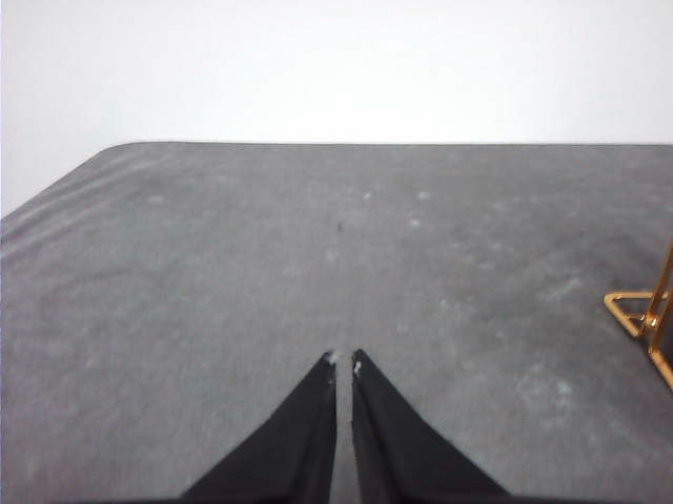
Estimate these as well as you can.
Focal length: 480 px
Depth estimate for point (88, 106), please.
710 mm
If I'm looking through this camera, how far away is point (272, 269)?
415 mm
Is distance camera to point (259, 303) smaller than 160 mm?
no
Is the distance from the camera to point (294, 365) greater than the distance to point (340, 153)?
no
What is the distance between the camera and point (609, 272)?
407 mm
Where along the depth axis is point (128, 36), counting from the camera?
663 mm
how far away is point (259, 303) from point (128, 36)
505 mm
